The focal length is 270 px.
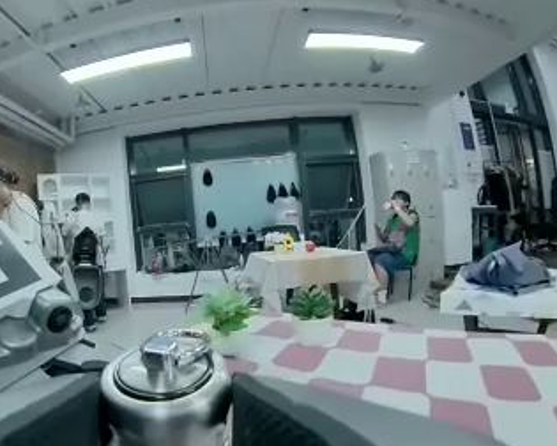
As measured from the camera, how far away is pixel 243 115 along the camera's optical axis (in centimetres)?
378.6

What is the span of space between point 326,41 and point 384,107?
2174 millimetres

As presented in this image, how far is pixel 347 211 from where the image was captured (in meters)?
4.229

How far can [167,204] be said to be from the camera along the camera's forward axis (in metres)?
3.636

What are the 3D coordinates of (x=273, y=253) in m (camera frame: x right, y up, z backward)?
(-0.036, -0.238, -2.129)

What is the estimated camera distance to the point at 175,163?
3710mm

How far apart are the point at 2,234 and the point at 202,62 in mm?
3227

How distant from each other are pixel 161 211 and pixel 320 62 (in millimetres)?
2879

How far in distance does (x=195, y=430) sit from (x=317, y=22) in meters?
3.106

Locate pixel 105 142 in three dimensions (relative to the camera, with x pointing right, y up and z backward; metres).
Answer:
(-2.391, 1.254, -3.235)

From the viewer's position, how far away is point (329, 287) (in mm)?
2073

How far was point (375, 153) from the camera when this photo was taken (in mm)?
3774

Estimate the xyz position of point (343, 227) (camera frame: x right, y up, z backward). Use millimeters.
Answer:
(974, -60, -4229)

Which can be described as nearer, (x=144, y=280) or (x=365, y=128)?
(x=144, y=280)

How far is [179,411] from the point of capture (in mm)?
73

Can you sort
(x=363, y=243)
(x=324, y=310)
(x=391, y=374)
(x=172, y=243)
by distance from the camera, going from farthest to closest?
(x=363, y=243)
(x=172, y=243)
(x=324, y=310)
(x=391, y=374)

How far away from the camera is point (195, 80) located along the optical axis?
3.045 meters

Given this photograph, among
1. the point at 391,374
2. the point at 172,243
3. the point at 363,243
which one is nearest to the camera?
the point at 391,374

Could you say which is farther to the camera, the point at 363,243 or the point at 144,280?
the point at 363,243

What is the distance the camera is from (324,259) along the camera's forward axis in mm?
1848

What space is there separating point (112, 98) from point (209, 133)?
4.895 feet

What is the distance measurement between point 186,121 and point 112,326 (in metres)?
2.930

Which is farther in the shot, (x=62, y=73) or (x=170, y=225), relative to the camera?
(x=170, y=225)
